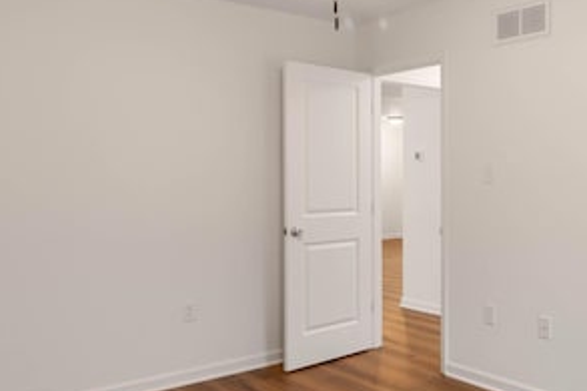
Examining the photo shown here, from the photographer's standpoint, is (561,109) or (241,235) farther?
(241,235)

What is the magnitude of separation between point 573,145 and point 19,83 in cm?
316

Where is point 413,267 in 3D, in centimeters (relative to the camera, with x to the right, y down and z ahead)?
(127, 75, 624)

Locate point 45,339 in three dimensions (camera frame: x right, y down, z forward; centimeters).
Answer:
(-137, 81, 388)

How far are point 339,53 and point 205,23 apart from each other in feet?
3.75

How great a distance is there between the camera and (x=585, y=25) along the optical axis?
3.09m

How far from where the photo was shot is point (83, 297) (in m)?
3.99

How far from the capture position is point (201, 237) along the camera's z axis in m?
4.36

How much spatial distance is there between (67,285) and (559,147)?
300cm

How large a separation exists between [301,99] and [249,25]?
2.15 ft

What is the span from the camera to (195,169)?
432 centimetres

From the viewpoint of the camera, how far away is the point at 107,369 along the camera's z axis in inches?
160

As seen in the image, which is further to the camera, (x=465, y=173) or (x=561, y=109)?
(x=465, y=173)

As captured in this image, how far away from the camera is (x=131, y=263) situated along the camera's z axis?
13.5 feet

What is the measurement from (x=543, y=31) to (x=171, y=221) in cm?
267

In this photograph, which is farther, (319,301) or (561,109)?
(319,301)

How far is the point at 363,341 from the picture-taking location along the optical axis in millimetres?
4781

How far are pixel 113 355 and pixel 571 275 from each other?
9.25 ft

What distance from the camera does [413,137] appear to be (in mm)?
6358

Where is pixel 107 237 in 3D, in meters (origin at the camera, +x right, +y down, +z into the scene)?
(-1.10, 0.24, 4.04)

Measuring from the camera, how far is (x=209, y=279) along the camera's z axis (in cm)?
440
